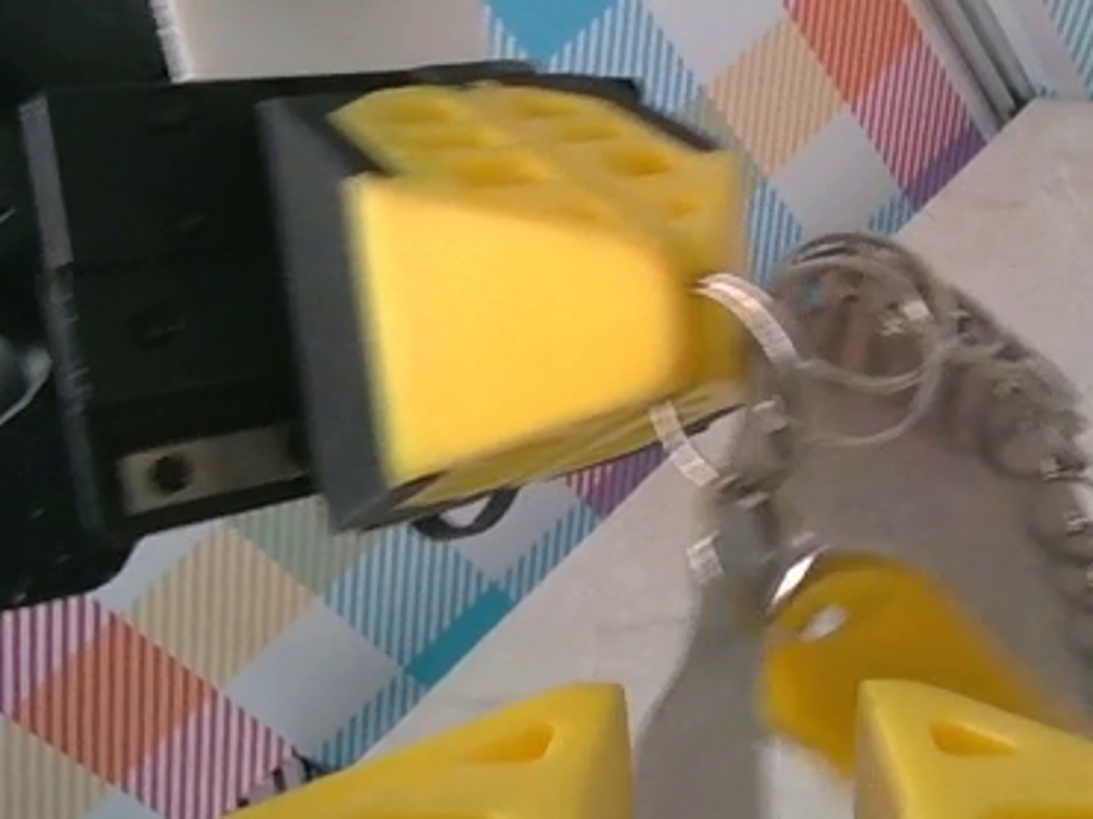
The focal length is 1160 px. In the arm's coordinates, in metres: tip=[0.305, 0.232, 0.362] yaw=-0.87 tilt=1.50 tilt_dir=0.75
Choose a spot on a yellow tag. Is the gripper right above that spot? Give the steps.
Yellow tag: pixel (867, 617)
Spot straight below the gripper: below the picture
Gap right in the picture ≈ 0.006 m
Gap up in the picture ≈ 0.024 m
Picture right, in the arm's axes = (cos(yaw), sin(yaw)) = (cos(-0.87), sin(-0.87)) = (0.645, -0.764)
Picture up, in the arm's axes = (-sin(yaw), cos(yaw)) = (0.764, 0.645)
Move = gap right × picture right + gap up × picture up = 0.006 × (0.645, -0.764) + 0.024 × (0.764, 0.645) = (0.022, 0.011) m
New position = tip + move = (0.305, 0.232) + (0.022, 0.011) = (0.327, 0.243) m
Length of the move = √(0.022² + 0.011²) = 0.025 m
Lined up (within 0.02 m)? 0.025 ≥ 0.02, so no
